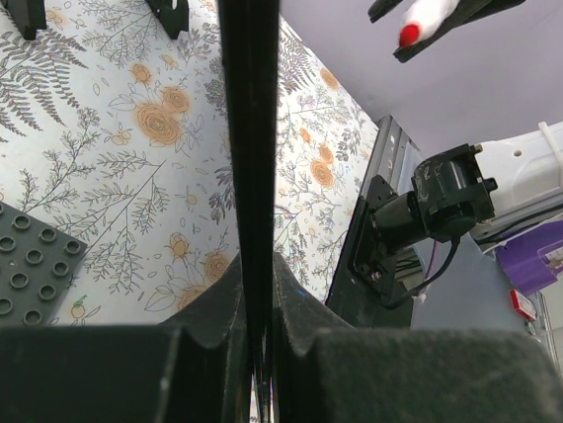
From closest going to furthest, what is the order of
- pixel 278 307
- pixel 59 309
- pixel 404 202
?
pixel 278 307, pixel 59 309, pixel 404 202

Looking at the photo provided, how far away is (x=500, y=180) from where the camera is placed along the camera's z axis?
397 millimetres

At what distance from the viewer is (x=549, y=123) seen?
64.8 cm

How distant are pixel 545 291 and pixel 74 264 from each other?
41.20 inches

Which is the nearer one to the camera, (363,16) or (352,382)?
(352,382)

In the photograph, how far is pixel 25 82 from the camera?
0.903 feet

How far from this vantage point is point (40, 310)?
0.693ft

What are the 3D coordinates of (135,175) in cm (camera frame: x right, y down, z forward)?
(-11.7, -2.9, 30.6)

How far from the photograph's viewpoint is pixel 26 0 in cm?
27.1

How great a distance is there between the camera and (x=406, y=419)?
3.0 cm

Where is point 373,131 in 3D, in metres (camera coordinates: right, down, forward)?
(0.155, -0.134, 0.660)

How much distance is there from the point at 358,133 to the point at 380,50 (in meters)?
0.160

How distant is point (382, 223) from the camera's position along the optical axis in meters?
0.492

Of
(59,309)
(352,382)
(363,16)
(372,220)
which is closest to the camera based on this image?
(352,382)

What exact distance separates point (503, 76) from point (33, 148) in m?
0.662

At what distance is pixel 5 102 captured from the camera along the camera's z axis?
0.259m

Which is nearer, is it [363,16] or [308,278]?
[308,278]

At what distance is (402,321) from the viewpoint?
473 millimetres

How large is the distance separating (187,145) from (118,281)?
5.82 inches

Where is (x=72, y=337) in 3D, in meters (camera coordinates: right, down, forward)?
(-0.019, 0.011, 0.033)

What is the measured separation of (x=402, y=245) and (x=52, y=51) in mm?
423

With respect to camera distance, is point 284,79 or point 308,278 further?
point 284,79

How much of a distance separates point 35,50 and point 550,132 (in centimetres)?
46.8
